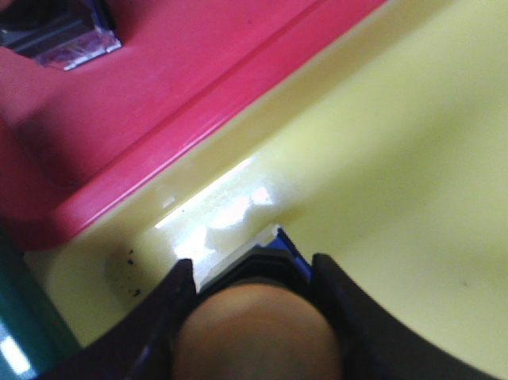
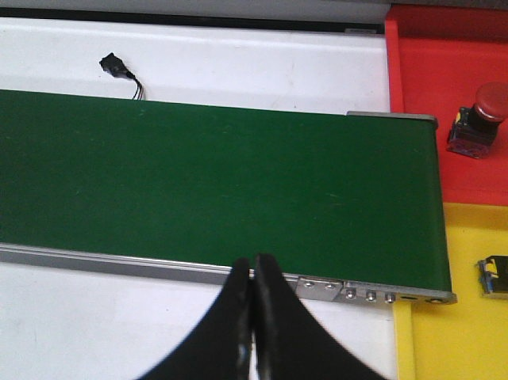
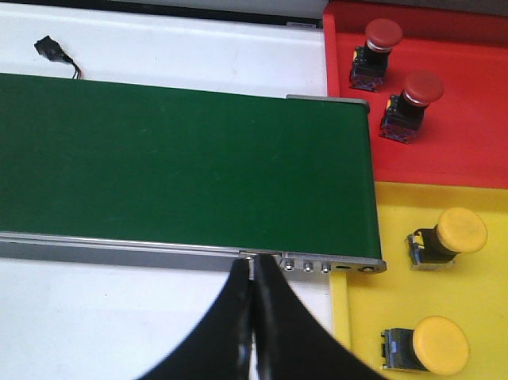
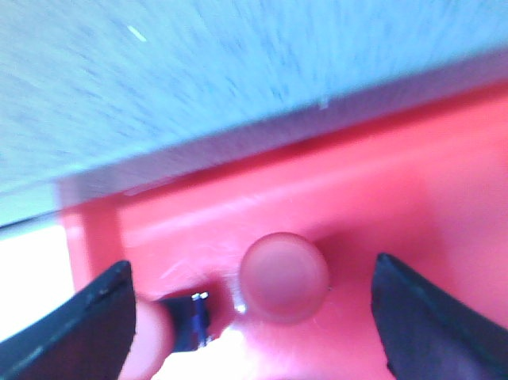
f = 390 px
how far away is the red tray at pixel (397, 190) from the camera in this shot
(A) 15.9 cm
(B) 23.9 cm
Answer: (B)
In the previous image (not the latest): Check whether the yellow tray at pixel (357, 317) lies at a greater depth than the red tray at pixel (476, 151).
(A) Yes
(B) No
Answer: (B)
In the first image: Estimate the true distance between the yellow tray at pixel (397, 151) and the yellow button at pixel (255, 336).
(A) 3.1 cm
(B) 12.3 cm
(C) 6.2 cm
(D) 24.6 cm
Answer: (B)
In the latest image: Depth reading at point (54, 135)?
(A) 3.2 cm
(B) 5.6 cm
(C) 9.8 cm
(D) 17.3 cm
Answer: (D)
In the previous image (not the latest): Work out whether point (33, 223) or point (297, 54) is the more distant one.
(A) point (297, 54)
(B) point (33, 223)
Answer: (A)
